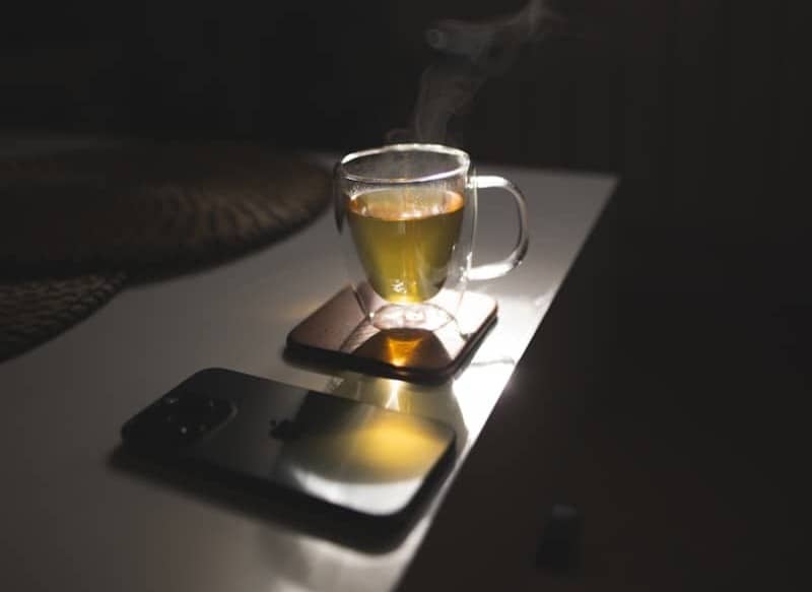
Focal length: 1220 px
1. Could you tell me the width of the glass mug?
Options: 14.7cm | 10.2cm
10.2cm
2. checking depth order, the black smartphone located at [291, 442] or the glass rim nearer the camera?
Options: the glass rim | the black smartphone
the black smartphone
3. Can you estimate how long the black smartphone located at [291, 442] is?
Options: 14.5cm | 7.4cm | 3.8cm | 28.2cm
14.5cm
